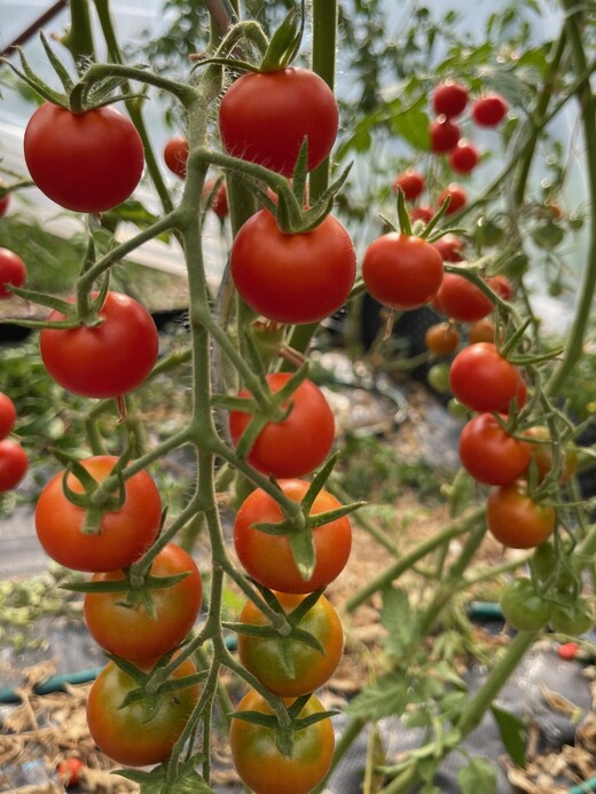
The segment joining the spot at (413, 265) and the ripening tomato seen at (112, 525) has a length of 11.3 cm.
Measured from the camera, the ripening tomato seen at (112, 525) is 23.9 cm away.
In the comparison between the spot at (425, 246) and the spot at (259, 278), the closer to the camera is the spot at (259, 278).
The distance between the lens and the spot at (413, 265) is 28.0 cm.
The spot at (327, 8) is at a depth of 27.5 cm.
